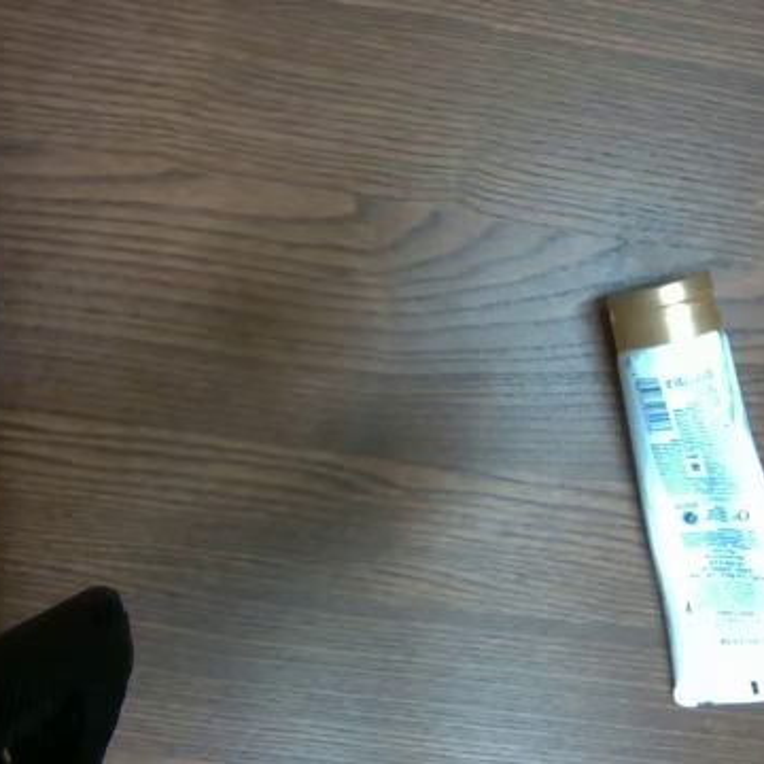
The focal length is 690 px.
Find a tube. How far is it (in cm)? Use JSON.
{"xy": [745, 648], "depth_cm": 31.7}
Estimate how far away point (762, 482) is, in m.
0.320
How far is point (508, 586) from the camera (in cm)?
34.4
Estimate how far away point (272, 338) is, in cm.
32.7
